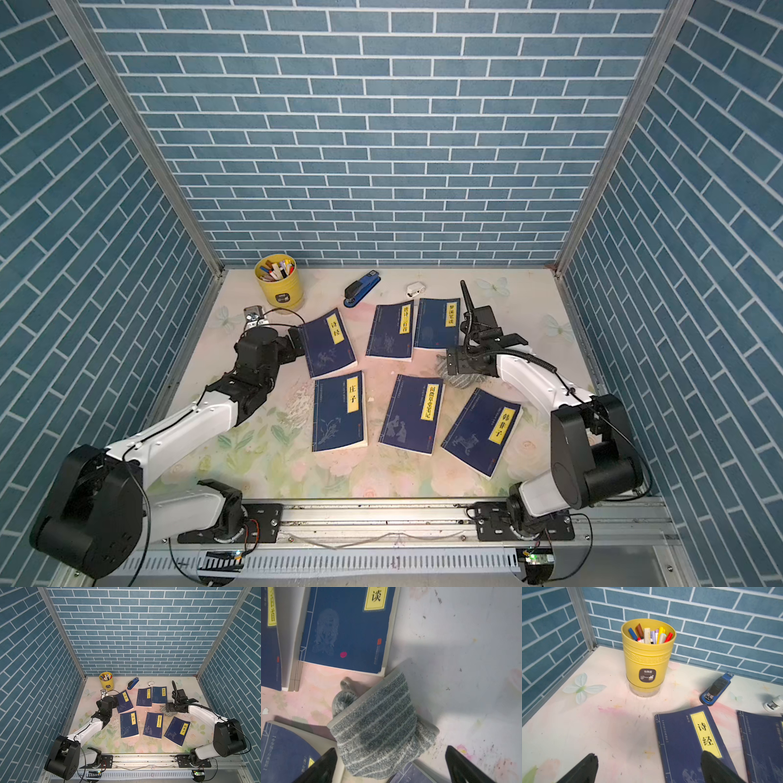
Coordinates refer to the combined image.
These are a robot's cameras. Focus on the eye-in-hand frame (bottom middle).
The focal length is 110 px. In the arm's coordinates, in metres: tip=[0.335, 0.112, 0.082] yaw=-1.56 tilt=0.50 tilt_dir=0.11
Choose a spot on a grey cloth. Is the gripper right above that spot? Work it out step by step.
Grey cloth: pixel (376, 722)
Spot straight below the gripper: (388, 737)
Error right in the image ≈ -0.014 m
Error up in the image ≈ 0.015 m
Image right, in the arm's axes = (cos(yaw), sin(yaw)) = (cos(-1.56), sin(-1.56)) = (0.011, -1.000)
Image up, in the arm's axes = (-sin(yaw), cos(yaw)) = (1.000, 0.011)
Move = error right * image right + error up * image up = -0.014 * (0.011, -1.000) + 0.015 * (1.000, 0.011) = (0.015, 0.014) m
Target = tip + move = (0.335, 0.112) + (0.015, 0.014) = (0.350, 0.126) m
Length of the move = sqrt(0.015^2 + 0.014^2) = 0.021 m
Lined up (within 0.02 m)? 0.021 >= 0.02, so no
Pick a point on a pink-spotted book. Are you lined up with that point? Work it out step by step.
Pink-spotted book: pixel (349, 629)
Spot straight below the gripper: (388, 737)
Error right in the image ≈ -0.059 m
Error up in the image ≈ 0.129 m
Image right, in the arm's axes = (cos(yaw), sin(yaw)) = (cos(-1.56), sin(-1.56)) = (0.011, -1.000)
Image up, in the arm's axes = (-sin(yaw), cos(yaw)) = (1.000, 0.011)
Move = error right * image right + error up * image up = -0.059 * (0.011, -1.000) + 0.129 * (1.000, 0.011) = (0.128, 0.060) m
Target = tip + move = (0.335, 0.112) + (0.128, 0.060) = (0.463, 0.172) m
Length of the move = sqrt(0.128^2 + 0.060^2) = 0.141 m
Lined up (within 0.02 m)? 0.141 >= 0.02, so no
